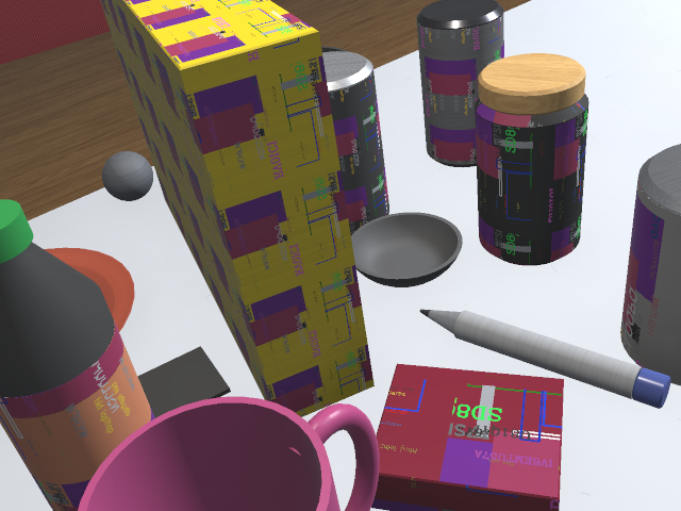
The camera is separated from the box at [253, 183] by twelve inches.
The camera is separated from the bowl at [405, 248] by twenty inches.
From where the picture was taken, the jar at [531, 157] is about seventeen inches away.
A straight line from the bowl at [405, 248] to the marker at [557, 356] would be six inches long.
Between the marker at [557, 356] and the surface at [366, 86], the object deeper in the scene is the surface at [366, 86].
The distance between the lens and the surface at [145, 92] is seventeen inches.
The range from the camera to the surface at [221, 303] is eighteen inches.
